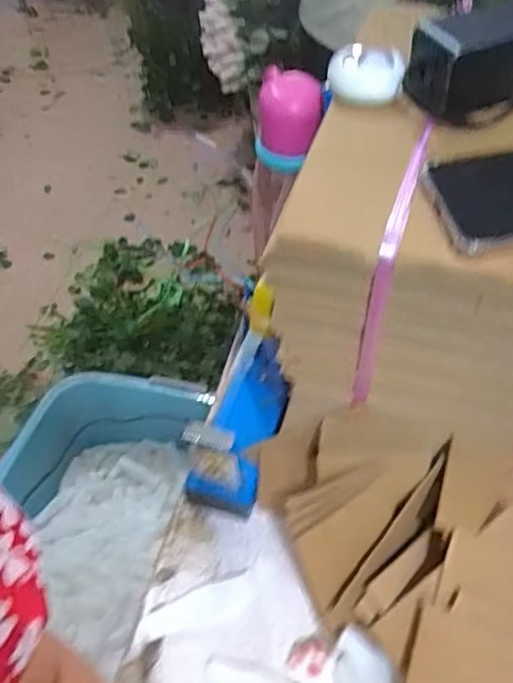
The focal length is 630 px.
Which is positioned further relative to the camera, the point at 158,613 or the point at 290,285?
the point at 158,613

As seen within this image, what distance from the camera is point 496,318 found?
38.3 cm

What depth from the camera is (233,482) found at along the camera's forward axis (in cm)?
55.9

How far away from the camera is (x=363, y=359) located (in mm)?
446

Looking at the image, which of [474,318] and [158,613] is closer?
[474,318]

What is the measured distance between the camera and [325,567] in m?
0.50

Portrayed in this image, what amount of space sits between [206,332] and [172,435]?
0.44 metres

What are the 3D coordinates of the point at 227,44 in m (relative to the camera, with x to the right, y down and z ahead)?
(-0.103, -1.056, 2.212)

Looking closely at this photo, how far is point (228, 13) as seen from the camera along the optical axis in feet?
7.51

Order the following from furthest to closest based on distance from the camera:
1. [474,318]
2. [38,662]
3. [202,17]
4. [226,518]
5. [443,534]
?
[202,17]
[226,518]
[443,534]
[474,318]
[38,662]

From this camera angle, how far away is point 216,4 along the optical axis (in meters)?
2.43

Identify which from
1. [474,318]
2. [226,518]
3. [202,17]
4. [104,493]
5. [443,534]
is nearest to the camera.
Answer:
[474,318]

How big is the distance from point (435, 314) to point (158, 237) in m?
2.08

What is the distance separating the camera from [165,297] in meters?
1.92

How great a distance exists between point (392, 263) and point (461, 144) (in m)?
0.11

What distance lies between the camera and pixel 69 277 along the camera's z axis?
2.21 metres

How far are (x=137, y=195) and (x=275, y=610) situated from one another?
2299mm

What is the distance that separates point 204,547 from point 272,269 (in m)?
0.28

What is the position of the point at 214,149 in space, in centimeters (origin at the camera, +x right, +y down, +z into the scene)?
(-18.7, -85.5, 278.7)

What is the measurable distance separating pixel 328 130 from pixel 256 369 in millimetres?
268

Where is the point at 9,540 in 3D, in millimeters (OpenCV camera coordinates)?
(-102, 82, 271)

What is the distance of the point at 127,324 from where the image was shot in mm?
1746

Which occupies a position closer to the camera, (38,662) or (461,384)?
(38,662)
